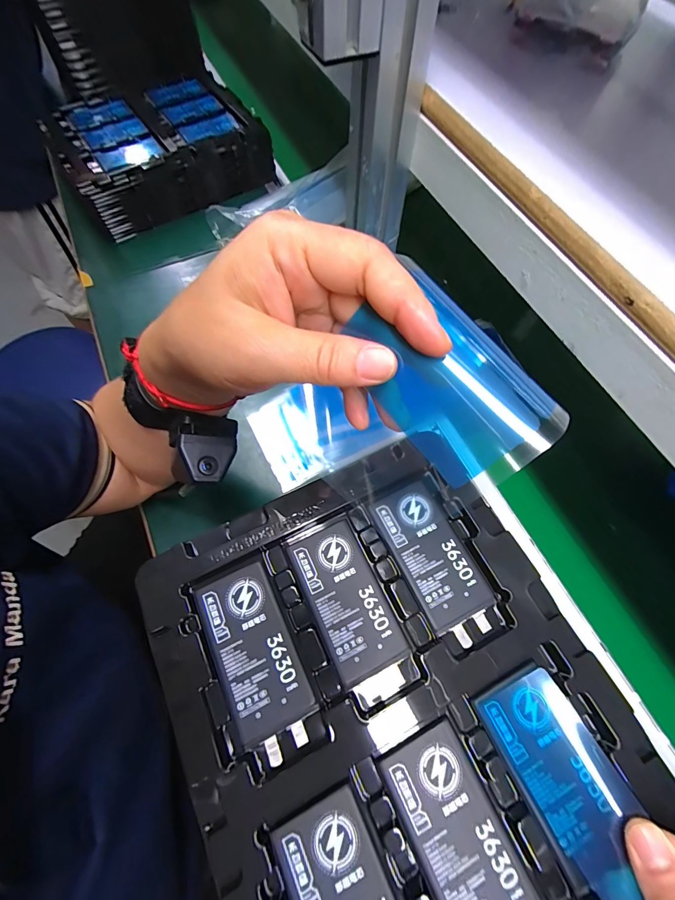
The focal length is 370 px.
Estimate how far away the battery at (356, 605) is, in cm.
21.5
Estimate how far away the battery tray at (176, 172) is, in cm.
54.1
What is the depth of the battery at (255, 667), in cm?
20.4
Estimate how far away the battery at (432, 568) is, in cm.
22.6
